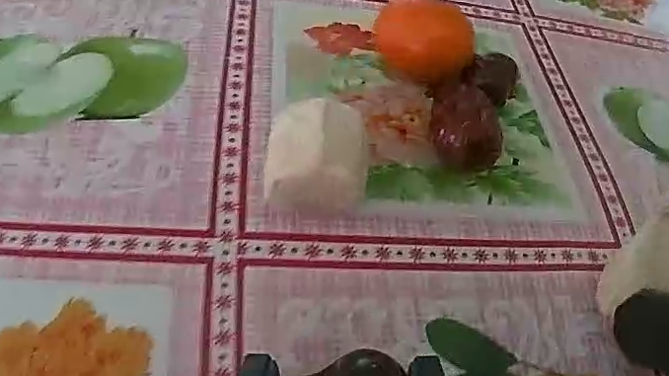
[request] Does the small orange at pixel (423, 36) stretch wider than 0.063 metres? Return a boolean.
[reply] false
[request] Can you tell how far the small orange at pixel (423, 36) is from the camera (meters)?
[reply] Looking through the camera, the small orange at pixel (423, 36) is about 0.185 metres away.
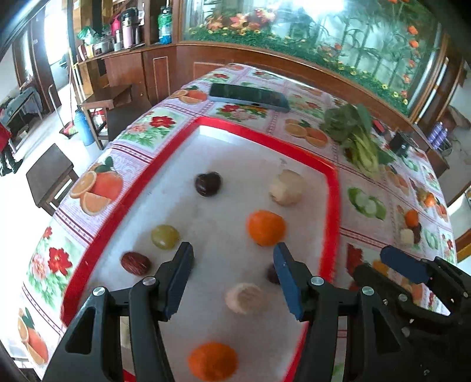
[request] Can you tell how far the red-rimmed white tray at pixel (247, 158) is from the camera (meters)?
[reply] Looking through the camera, the red-rimmed white tray at pixel (247, 158) is about 0.233 metres away.
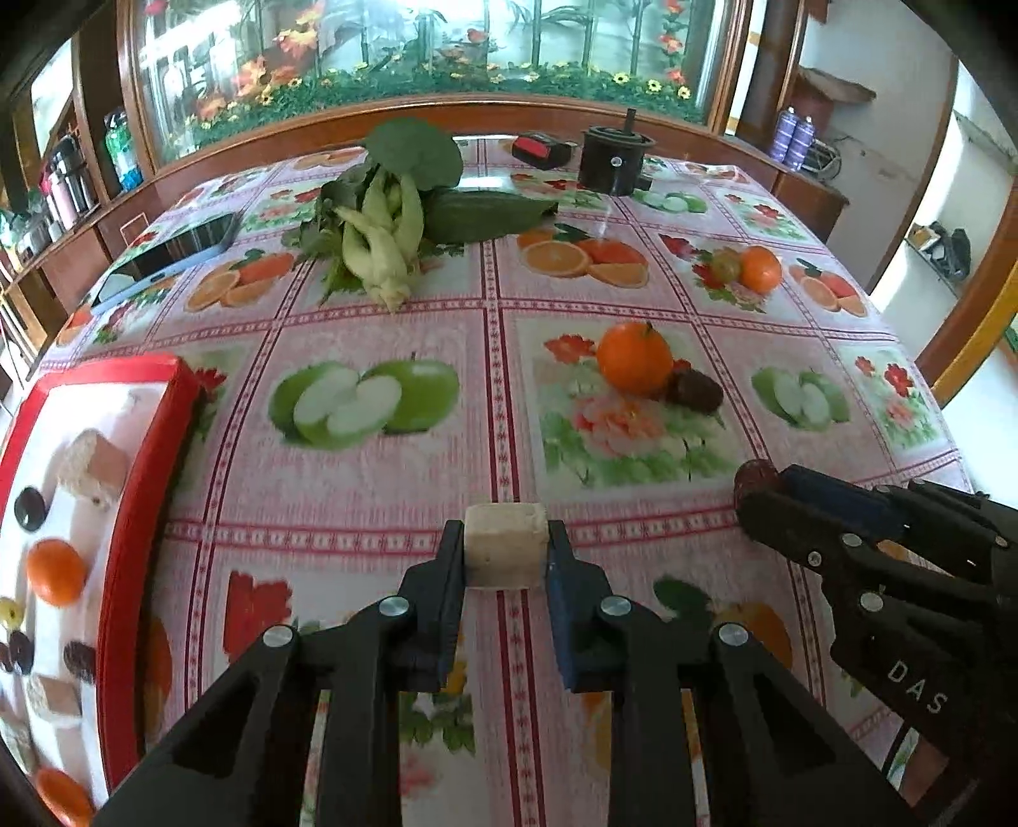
[request] Can you tell how far the small orange at pixel (634, 354) is from the camera (meters)?
[reply] Looking through the camera, the small orange at pixel (634, 354) is about 0.154 metres away.
